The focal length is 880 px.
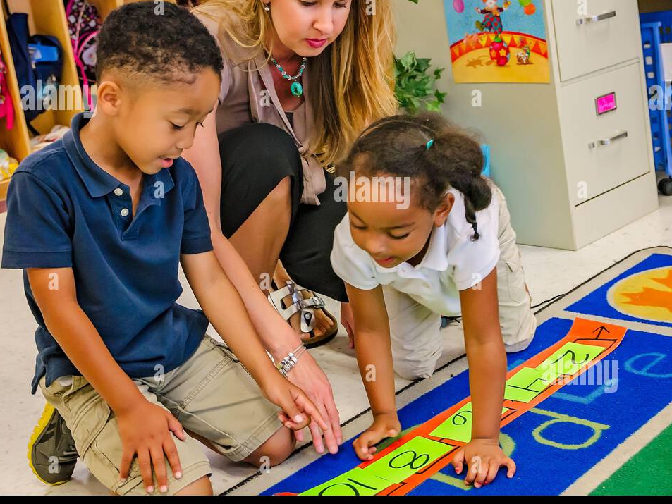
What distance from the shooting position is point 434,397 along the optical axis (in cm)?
154

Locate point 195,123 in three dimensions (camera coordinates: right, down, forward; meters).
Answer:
(-0.19, -0.17, 1.19)

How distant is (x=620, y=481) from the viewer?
1.19m

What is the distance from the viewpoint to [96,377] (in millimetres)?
1201

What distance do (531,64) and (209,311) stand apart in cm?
117

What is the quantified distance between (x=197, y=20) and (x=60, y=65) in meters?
2.85

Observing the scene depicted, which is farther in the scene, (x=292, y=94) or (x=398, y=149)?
(x=292, y=94)

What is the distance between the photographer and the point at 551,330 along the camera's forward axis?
1.71m

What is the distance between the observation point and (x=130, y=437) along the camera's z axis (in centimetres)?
120

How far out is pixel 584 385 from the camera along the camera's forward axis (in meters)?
1.48

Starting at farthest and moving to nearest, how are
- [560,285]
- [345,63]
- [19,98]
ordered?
[19,98] > [560,285] > [345,63]

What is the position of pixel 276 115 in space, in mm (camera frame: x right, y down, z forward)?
(-113, -262, 1693)

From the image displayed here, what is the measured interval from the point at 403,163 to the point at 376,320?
0.30m

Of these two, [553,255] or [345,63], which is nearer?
[345,63]

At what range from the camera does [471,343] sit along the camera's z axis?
1299mm

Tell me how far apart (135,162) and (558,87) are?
124 centimetres

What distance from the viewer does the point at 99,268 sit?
1.25 meters

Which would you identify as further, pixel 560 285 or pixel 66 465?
pixel 560 285

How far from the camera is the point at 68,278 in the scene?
3.98ft

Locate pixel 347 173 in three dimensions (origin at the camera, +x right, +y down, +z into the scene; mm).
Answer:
(18, -116, 1291)

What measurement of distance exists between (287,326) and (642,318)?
2.38ft

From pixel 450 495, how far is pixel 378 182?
1.45 ft

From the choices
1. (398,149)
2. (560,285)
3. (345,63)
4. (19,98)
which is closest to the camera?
(398,149)
